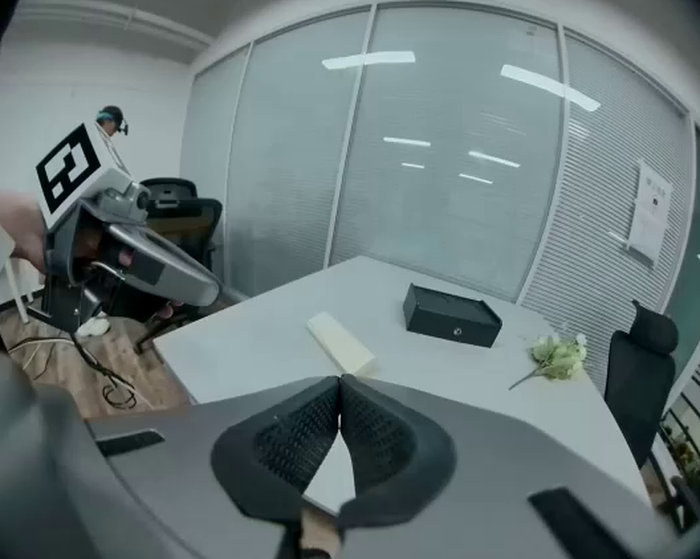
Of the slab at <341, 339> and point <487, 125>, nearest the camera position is the slab at <341, 339>.
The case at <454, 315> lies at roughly 0.478m from the camera.
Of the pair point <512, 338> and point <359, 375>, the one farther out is point <512, 338>.
